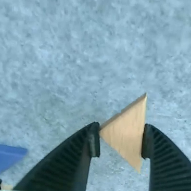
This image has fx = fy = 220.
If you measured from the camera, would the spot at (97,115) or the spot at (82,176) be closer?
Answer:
The spot at (82,176).
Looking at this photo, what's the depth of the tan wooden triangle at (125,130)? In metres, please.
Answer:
Approx. 0.118m.
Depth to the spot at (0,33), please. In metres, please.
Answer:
Approx. 0.144m.
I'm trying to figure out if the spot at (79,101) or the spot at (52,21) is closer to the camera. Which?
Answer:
The spot at (52,21).
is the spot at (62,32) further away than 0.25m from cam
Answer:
No.
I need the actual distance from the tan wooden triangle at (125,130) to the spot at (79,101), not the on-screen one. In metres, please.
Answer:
Approx. 0.051m.
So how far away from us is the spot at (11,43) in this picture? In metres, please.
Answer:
Approx. 0.146m.
